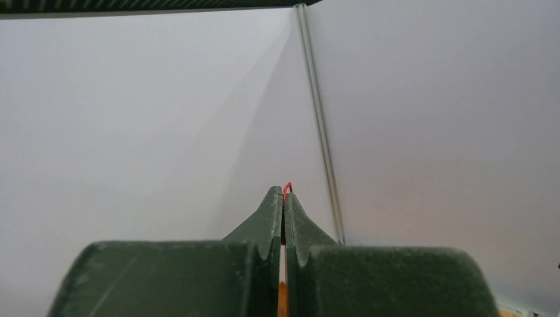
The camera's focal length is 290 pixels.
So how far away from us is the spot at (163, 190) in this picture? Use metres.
0.701 metres
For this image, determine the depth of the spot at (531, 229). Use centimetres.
74.2 centimetres
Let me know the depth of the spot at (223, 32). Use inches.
30.8 inches
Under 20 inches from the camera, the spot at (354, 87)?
No
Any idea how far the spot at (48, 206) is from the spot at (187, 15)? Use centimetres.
52.6 centimetres
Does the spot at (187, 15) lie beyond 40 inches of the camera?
No
